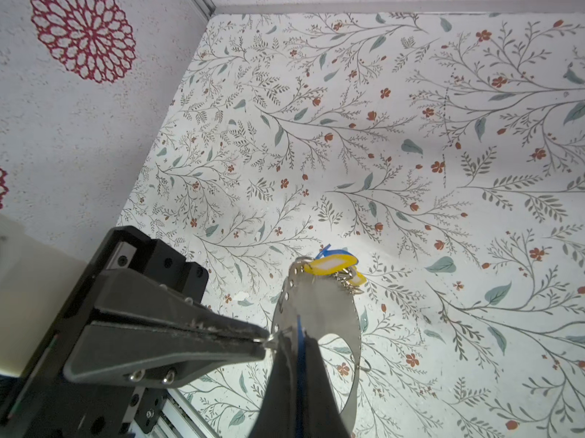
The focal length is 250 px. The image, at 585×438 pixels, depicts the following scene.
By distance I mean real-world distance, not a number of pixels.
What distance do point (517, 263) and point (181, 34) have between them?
83.2 cm

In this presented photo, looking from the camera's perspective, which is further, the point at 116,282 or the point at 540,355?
the point at 540,355

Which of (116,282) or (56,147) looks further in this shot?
(56,147)

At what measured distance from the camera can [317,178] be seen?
40.3cm

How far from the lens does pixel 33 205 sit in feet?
1.721

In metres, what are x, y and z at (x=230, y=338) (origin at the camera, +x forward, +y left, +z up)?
(0.110, 0.027, -0.049)

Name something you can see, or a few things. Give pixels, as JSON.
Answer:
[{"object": "keyring", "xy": [316, 311]}]

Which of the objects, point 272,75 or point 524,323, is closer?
point 524,323

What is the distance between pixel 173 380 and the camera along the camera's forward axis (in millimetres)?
140

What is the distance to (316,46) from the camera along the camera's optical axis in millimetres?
460

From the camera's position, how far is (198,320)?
114 millimetres

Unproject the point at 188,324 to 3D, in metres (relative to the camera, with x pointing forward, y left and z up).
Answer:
(0.113, 0.047, -0.044)

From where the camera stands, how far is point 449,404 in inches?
10.89

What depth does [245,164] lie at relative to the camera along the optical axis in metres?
0.473

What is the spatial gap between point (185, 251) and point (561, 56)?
0.635 m

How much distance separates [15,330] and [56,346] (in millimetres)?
16

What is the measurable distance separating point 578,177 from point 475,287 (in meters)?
0.161

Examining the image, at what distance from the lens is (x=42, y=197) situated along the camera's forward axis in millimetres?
530
